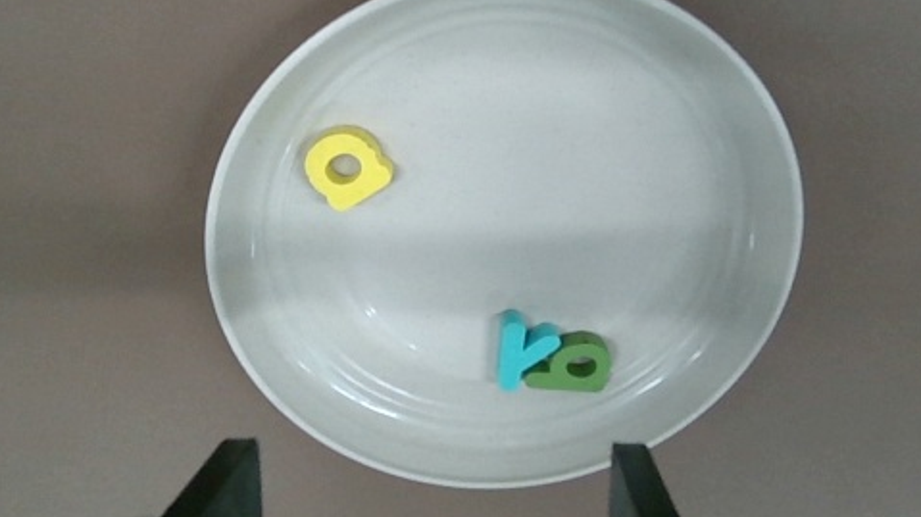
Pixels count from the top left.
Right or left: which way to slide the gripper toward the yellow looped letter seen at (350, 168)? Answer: Left.
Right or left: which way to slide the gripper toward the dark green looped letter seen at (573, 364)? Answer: Right.
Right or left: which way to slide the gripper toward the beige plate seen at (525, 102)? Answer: Right.
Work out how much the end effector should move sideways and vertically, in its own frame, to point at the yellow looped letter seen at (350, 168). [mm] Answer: Left 35 mm and up 60 mm.
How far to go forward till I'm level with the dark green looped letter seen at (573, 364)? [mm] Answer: Approx. 127 mm.
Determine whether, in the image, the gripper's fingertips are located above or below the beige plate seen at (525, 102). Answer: Below.
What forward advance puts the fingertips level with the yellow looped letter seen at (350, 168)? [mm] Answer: Approx. 94 mm.
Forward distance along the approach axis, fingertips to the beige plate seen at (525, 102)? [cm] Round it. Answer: Approx. 9 cm.
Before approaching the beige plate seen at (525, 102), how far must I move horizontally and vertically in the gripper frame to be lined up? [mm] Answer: Right 24 mm and up 82 mm.
